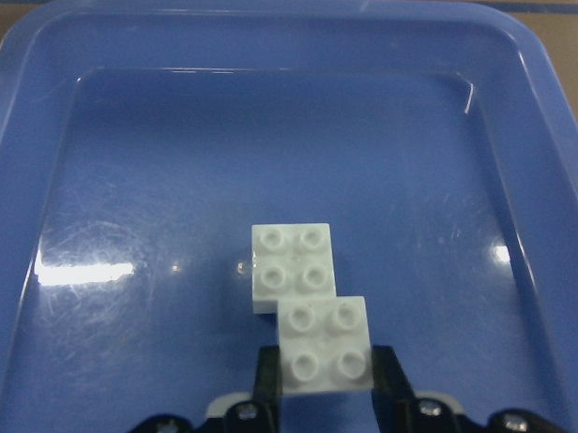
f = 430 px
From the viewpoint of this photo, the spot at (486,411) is one hundred sixty-five millimetres away.
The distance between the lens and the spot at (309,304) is one hundred fifty-two millimetres.
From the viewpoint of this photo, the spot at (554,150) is one hundred ninety millimetres away.
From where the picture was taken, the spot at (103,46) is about two hundred twenty-six millimetres away.
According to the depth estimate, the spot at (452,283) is one hundred eighty-eight millimetres from the camera.
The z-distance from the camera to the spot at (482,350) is one hundred seventy-six millimetres.
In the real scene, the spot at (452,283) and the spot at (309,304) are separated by seventy-four millimetres, point to point.
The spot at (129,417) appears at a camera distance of one hundred sixty-one millimetres.
